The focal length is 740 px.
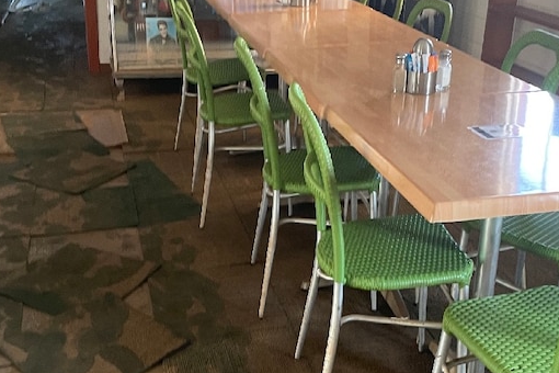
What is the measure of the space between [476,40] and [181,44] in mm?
2229

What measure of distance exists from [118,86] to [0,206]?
1887 millimetres

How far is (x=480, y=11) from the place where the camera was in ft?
15.3

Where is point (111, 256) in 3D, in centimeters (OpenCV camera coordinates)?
(-65, 27, 287)

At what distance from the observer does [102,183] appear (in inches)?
139

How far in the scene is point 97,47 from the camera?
5.30 meters

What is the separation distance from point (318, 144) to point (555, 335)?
65 centimetres

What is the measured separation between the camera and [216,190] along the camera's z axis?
11.4 feet

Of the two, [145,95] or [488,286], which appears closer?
[488,286]

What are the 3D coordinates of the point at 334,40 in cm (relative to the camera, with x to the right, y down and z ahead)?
(21, -55, 280)

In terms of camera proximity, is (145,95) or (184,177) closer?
(184,177)

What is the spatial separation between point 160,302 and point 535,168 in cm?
143

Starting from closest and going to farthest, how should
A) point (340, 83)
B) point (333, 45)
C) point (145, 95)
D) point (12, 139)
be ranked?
point (340, 83) < point (333, 45) < point (12, 139) < point (145, 95)

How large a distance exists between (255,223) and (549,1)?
2.08 meters

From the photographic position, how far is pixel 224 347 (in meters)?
2.35

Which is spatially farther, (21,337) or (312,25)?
(312,25)

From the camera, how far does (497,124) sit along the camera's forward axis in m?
1.91

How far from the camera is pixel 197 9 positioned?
16.0 ft

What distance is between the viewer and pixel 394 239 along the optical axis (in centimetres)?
199

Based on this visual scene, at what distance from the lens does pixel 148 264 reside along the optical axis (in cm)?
281

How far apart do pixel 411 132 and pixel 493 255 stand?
38cm

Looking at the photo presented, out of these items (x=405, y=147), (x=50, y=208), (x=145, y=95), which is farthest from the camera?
(x=145, y=95)

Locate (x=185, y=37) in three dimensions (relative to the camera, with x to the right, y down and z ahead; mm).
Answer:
(-405, -642, 3179)
